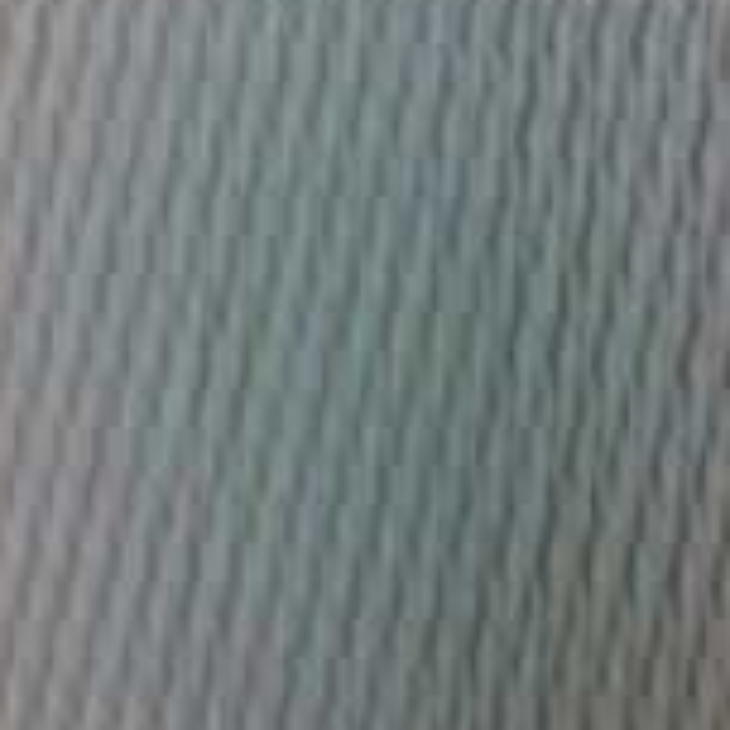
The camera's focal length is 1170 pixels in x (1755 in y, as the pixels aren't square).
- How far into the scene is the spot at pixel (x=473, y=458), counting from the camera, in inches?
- ~2.9 in
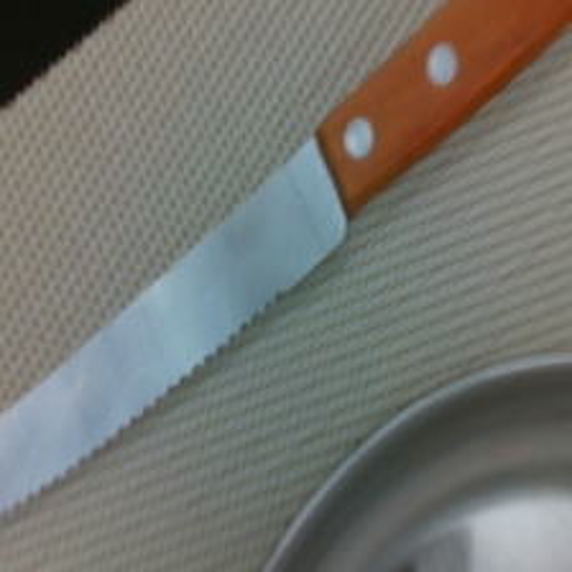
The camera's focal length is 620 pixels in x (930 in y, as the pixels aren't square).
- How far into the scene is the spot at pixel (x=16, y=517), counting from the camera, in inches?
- ~5.5 in
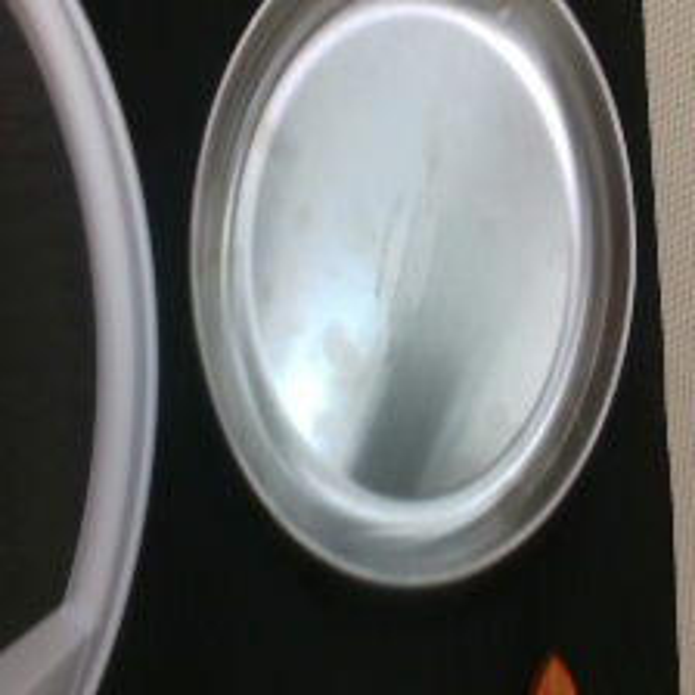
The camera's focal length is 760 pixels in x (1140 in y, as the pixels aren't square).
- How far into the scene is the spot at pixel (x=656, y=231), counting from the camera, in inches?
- ~11.9 in
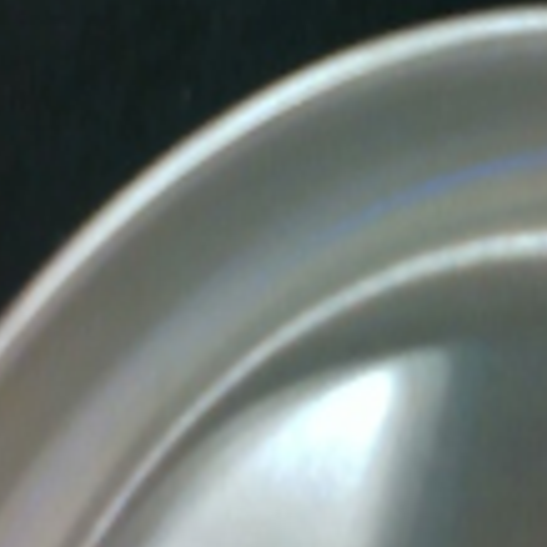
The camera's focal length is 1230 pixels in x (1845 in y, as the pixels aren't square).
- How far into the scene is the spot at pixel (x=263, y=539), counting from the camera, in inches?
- ~4.9 in
